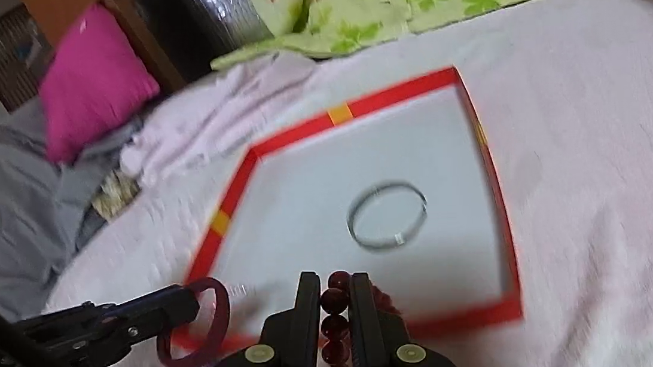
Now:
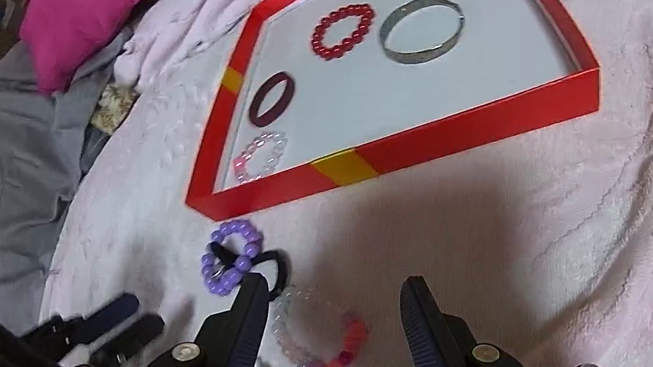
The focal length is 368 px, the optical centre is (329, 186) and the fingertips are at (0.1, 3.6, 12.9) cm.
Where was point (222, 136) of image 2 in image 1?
[204, 273]
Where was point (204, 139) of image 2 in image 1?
[191, 268]
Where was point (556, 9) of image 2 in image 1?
[504, 217]
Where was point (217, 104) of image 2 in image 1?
[206, 236]
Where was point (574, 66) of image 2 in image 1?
[507, 279]
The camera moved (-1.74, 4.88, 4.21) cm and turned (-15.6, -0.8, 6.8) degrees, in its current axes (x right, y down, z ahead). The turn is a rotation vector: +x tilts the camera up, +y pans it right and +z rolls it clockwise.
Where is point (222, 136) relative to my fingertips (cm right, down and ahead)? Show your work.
In image 1: (204, 273)
Lens distortion: too large to triangulate
Depth ≈ 30.0 cm
Right of the camera ≈ -9.1 cm
Down from the camera ≈ -4.2 cm
From the fingertips = (right, down, depth) − fingertips = (-9.1, -4.2, 30.0) − (0.1, 3.6, 12.9) = (-9.2, -7.8, 17.1) cm
Is that point where the fingertips would close? no
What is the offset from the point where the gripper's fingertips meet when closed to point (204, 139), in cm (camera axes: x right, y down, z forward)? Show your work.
In image 1: (191, 268)
Lens distortion: too large to triangulate
Depth ≈ 28.4 cm
Right of the camera ≈ -10.1 cm
Down from the camera ≈ -3.8 cm
From the fingertips = (right, down, depth) − fingertips = (-10.1, -3.8, 28.4) − (0.1, 3.6, 12.9) = (-10.2, -7.4, 15.5) cm
Is that point where the fingertips would close? no
